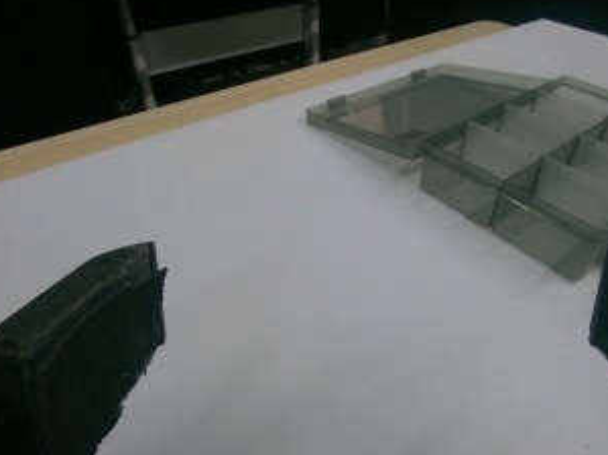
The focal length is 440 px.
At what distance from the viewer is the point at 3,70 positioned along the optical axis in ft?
4.119

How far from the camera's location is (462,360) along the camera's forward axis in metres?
0.211

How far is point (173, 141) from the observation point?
386 millimetres

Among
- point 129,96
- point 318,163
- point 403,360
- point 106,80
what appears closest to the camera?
point 403,360

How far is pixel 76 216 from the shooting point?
1.015 ft

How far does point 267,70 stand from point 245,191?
2.003 m

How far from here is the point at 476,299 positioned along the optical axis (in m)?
0.241

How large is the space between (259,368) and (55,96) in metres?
1.412

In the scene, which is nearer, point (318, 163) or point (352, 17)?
point (318, 163)

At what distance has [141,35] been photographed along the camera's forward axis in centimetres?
163.6

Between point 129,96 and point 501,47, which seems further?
point 129,96

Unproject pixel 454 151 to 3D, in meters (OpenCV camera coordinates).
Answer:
(0.115, -0.058, 0.329)

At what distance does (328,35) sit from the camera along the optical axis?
79.29 inches

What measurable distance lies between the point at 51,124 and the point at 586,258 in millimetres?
1508

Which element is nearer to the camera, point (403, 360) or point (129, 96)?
point (403, 360)

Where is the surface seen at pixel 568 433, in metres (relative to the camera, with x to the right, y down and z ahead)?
(0.114, 0.089, 0.181)

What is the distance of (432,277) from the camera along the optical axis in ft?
0.835

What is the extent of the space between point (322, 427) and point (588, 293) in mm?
170

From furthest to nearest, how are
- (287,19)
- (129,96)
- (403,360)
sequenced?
(287,19) → (129,96) → (403,360)

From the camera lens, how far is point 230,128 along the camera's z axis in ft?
1.318

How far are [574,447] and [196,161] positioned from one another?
309mm

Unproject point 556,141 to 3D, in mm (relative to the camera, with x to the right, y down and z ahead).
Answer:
(188, -65, 314)

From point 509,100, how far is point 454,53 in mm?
239
